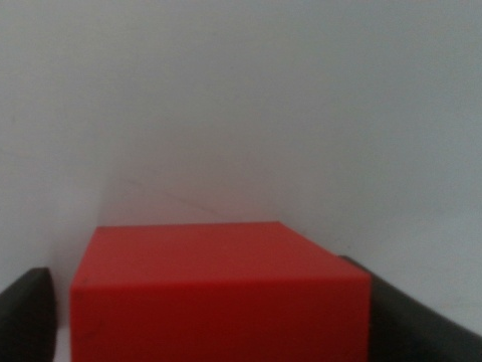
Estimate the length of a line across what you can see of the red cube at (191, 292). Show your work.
Actual size ≈ 5.7 cm
Edges: (71, 292), (369, 292)
Size in pixels = 369 - 71 = 298 px
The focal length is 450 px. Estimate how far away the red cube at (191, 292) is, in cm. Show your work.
Depth = focal length × actual size / size in pixels = 450 × 5.7 / 298 = 8.6 cm
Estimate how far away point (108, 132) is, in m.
0.122
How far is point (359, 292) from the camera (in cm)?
9.0
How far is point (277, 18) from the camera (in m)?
0.124
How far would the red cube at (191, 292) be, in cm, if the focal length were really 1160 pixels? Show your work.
Depth = focal length × actual size / size in pixels = 1160 × 5.7 / 298 = 22.2 cm
